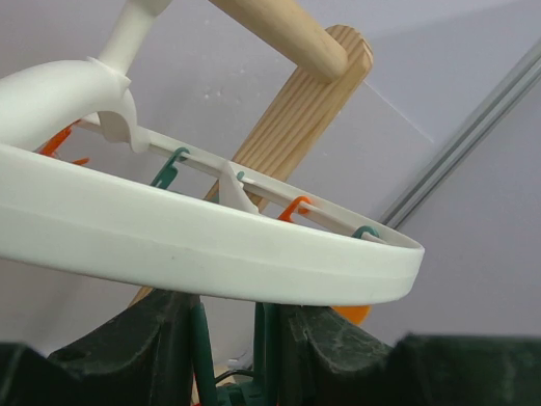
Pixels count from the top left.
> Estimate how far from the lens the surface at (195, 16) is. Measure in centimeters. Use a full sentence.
The estimated depth of the surface at (195, 16) from the camera is 45.9 cm.
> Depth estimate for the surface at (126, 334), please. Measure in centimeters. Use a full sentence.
Looking through the camera, the surface at (126, 334) is about 8.5 cm away.
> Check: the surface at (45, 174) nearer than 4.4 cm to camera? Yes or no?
No
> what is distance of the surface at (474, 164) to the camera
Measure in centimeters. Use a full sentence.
From where the picture was taken, the surface at (474, 164) is about 76.8 cm away.
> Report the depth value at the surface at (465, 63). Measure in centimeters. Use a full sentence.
Looking through the camera, the surface at (465, 63) is about 69.1 cm away.
